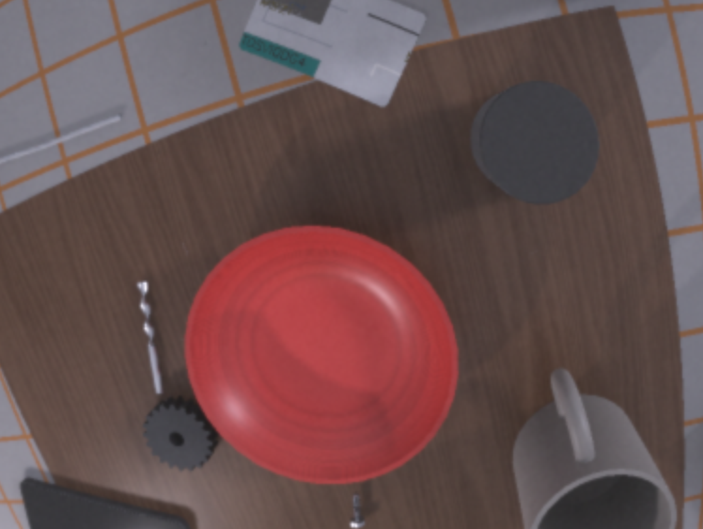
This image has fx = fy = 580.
Pixel column 143, row 384 and the cylinder at column 536, row 142: which is further from the camera?
[a] the cylinder at column 536, row 142
[b] pixel column 143, row 384
[b]
The gear at column 177, row 443 or the card at column 331, row 31: which one is nearer the camera?
[a] the card
[b] the gear
[a]
Can you tell how far the mug at column 598, row 512 is from the camera?
[a] 30.9 cm
[b] 77.1 cm
[c] 48.8 cm
[d] 121.8 cm
[a]
Can you tell how far the bolt at column 356, row 516 is from the camera?
[a] 34.6 cm
[b] 52.4 cm
[a]
Which one is more distant from the lens: pixel column 406, row 17 or the bowl at column 322, row 354?
[a] the bowl at column 322, row 354
[b] pixel column 406, row 17
[a]
